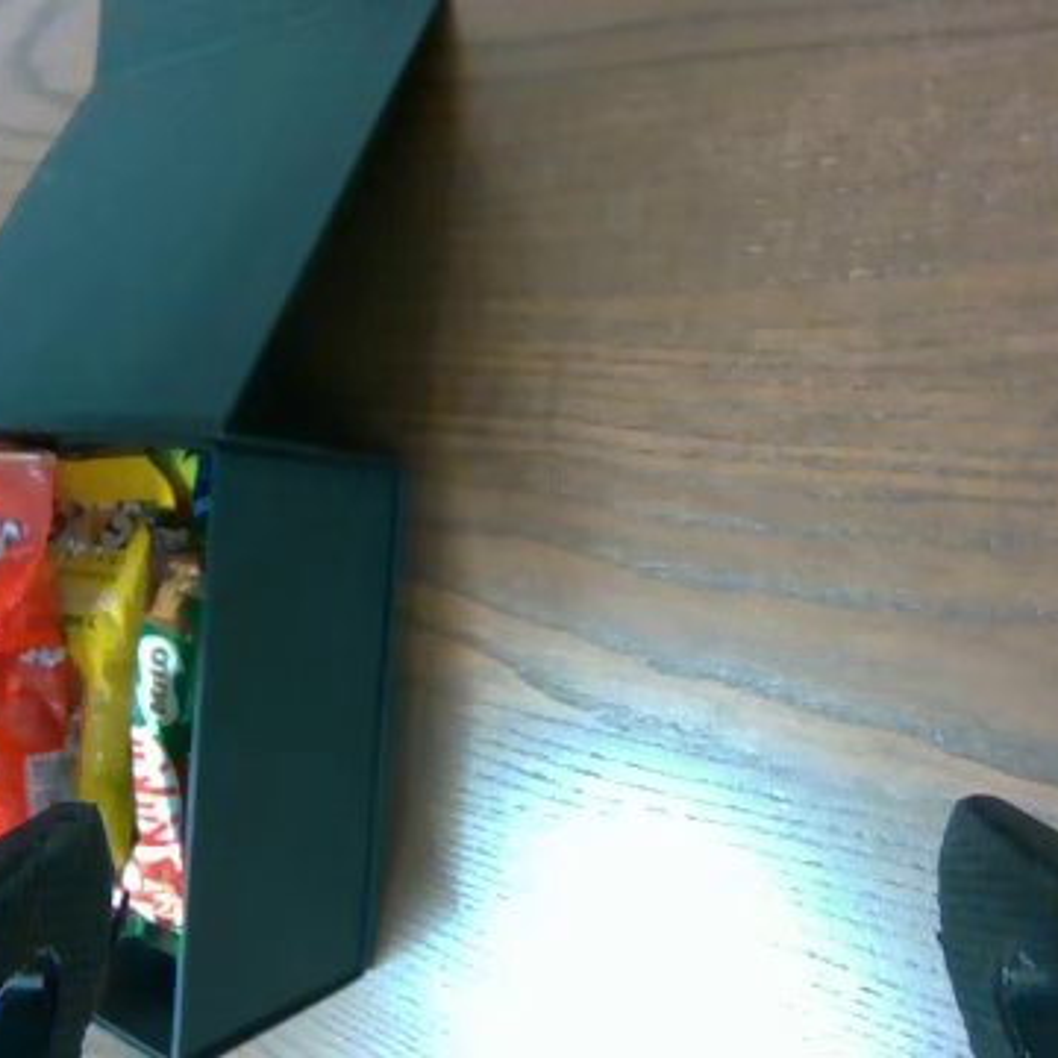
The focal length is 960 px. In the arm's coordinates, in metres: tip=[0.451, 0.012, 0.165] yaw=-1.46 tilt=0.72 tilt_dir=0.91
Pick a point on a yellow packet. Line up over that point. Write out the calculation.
Yellow packet: pixel (113, 489)
Going straight down, the gripper lands at: (878, 695)
Offset right in the picture ≈ -0.248 m
Offset up in the picture ≈ 0.060 m
Picture right, in the arm's axes = (cos(yaw), sin(yaw)) = (cos(-1.46), sin(-1.46)) = (0.111, -0.994)
Picture up, in the arm's axes = (-sin(yaw), cos(yaw)) = (0.994, 0.111)
Move = offset right * picture right + offset up * picture up = -0.248 * (0.111, -0.994) + 0.060 * (0.994, 0.111) = (0.032, 0.253) m
Target = tip + move = (0.451, 0.012) + (0.032, 0.253) = (0.483, 0.265) m
Distance to move = sqrt(0.032^2 + 0.253^2) = 0.255 m
Lined up to begin with (within 0.02 m)? 0.255 >= 0.02, so no
